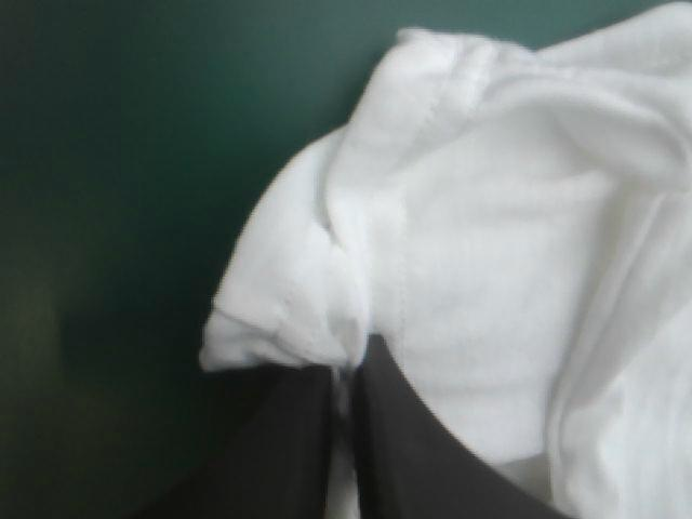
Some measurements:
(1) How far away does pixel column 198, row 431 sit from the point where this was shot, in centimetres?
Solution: About 11.9 centimetres.
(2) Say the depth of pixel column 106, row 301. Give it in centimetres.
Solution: About 11.1 centimetres.
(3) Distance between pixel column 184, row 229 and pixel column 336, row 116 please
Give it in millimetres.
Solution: About 39 millimetres.
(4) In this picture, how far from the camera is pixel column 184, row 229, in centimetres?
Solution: About 11.0 centimetres.
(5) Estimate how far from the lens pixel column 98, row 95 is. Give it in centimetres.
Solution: About 10.3 centimetres.
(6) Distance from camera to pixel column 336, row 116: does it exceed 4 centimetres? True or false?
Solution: True.
